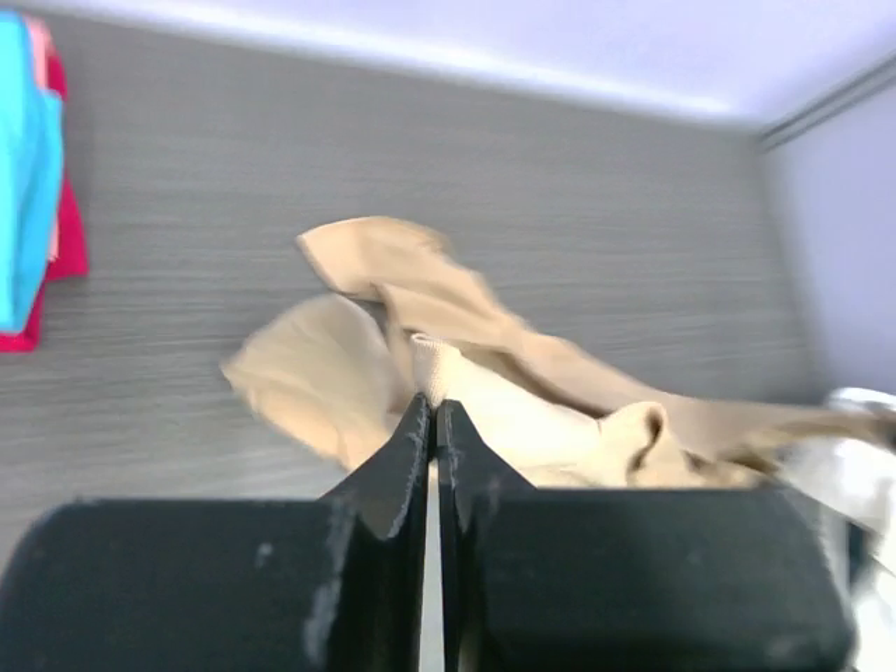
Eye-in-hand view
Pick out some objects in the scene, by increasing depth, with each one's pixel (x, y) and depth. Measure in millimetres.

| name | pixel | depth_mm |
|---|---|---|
| blue cloth | [31, 142] | 356 |
| red cloth | [72, 259] | 392 |

